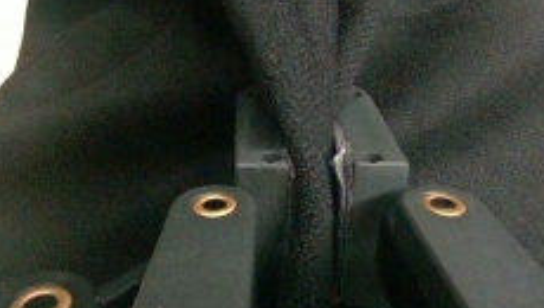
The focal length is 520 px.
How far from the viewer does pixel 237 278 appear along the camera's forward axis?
6.2 cm

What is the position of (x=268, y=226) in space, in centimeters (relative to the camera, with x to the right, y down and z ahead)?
(-0.1, 1.2, 8.5)

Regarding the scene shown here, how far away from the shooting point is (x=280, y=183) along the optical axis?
0.272 feet

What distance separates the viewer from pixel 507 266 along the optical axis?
0.213 ft

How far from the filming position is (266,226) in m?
0.09

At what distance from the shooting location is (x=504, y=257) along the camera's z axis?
66 mm

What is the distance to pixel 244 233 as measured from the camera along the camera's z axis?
0.07m

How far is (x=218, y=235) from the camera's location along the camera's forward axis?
0.07 meters

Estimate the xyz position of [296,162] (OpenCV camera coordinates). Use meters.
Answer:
(0.004, 0.001, 0.085)

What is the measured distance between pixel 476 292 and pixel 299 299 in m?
0.03

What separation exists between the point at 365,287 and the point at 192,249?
35 mm

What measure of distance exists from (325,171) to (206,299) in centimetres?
3.4

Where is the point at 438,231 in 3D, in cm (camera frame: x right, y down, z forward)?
(2.2, 1.0, 7.1)

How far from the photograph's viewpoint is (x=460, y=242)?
0.07 meters

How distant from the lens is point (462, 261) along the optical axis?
0.07m
